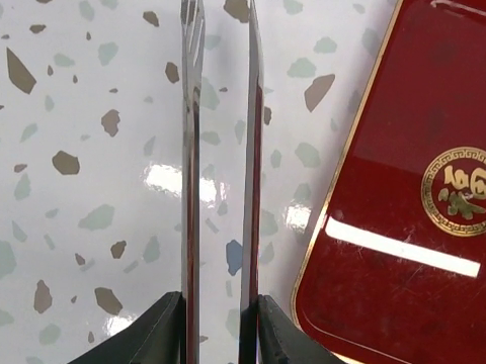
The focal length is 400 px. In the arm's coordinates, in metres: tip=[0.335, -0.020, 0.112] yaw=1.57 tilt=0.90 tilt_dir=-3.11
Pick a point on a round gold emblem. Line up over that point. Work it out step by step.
Round gold emblem: at (467, 184)
Spot straight below the gripper: (232, 285)
Error right in the picture ≈ 0.146 m
Error up in the picture ≈ 0.062 m
Picture right, in the arm's axes = (cos(yaw), sin(yaw)) = (cos(1.57), sin(1.57)) = (0.001, 1.000)
Picture up, in the arm's axes = (-sin(yaw), cos(yaw)) = (-1.000, 0.001)
Move = error right × picture right + error up × picture up = 0.146 × (0.001, 1.000) + 0.062 × (-1.000, 0.001) = (-0.062, 0.146) m
New position = tip + move = (0.335, -0.020) + (-0.062, 0.146) = (0.273, 0.126) m
Length of the move = √((-0.062)² + 0.146²) = 0.159 m
Lined up before the move (within 0.02 m)? 0.159 ≥ 0.02, so no
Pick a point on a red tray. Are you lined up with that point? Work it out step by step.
Red tray: at (428, 280)
Spot straight below the gripper: (232, 285)
Error right in the picture ≈ 0.122 m
Error up in the picture ≈ 0.003 m
Picture right, in the arm's axes = (cos(yaw), sin(yaw)) = (cos(1.57), sin(1.57)) = (0.001, 1.000)
Picture up, in the arm's axes = (-sin(yaw), cos(yaw)) = (-1.000, 0.001)
Move = error right × picture right + error up × picture up = 0.122 × (0.001, 1.000) + 0.003 × (-1.000, 0.001) = (-0.003, 0.122) m
New position = tip + move = (0.335, -0.020) + (-0.003, 0.122) = (0.332, 0.102) m
Length of the move = √((-0.003)² + 0.122²) = 0.122 m
Lined up (within 0.02 m)? 0.122 ≥ 0.02, so no
